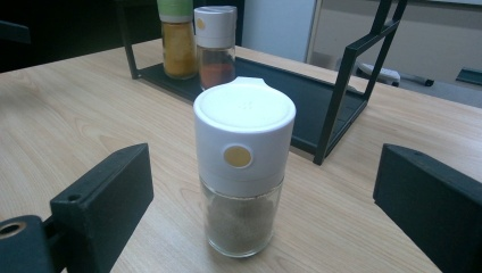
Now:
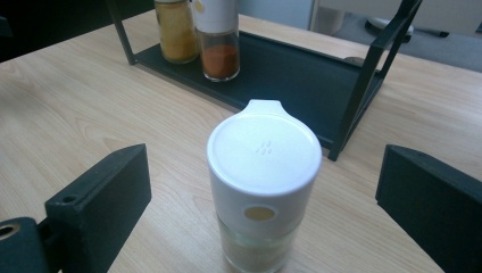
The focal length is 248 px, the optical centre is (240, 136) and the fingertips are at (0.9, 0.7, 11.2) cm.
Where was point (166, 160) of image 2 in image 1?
[157, 157]
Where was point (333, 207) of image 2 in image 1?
[317, 204]
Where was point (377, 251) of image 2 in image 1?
[359, 244]
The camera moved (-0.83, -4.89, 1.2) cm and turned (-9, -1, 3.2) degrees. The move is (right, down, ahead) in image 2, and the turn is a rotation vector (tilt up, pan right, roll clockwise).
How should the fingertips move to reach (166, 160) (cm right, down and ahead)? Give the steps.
In image 1: (157, 157)
Lens distortion: small
With the camera's turn undone = (157, 157) rotated by (9, 1, -3.2) degrees = (162, 122)
Disparity in y = 122 - 160 = -38 px
Pixels from centre = 122 - 136 = -14 px
Depth = (focal length · move down - pixels from centre · move ahead) / disparity = (248 · (-4.89) - (-14) · 1.2) / (-38) = (-1212.72 - (-16.8)) / (-38) = -1195.92 / (-38) = 31.5 cm
Right of the camera = (x - centre x) · depth / focal length = (166 - 240) · 31.5 / 248 = -9.4 cm
Down from the camera = (y - centre y) · depth / focal length = (160 - 136) · 31.5 / 248 = 3.0 cm
Offset = (right, down, depth) - fingertips = (-9.4, 3.0, 31.5) - (0.9, 0.7, 11.2) = (-10.3, 2.3, 20.3) cm
Would the fingertips close on that exact spot? no
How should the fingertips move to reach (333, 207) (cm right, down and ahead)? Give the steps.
In image 1: (317, 204)
Lens distortion: small
With the camera's turn undone = (317, 204) rotated by (9, 1, -3.2) degrees = (322, 159)
Disparity in y = 159 - 207 = -48 px
Pixels from centre = 159 - 136 = 23 px
Depth = (focal length · move down - pixels from centre · move ahead) / disparity = (248 · (-4.89) - 23 · 1.2) / (-48) = (-1212.72 - 27.6) / (-48) = -1240.32 / (-48) = 25.8 cm
Right of the camera = (x - centre x) · depth / focal length = (333 - 240) · 25.8 / 248 = 9.7 cm
Down from the camera = (y - centre y) · depth / focal length = (207 - 136) · 25.8 / 248 = 7.4 cm
Offset = (right, down, depth) - fingertips = (9.7, 7.4, 25.8) - (0.9, 0.7, 11.2) = (8.8, 6.7, 14.6) cm
Would the fingertips close on that exact spot? no
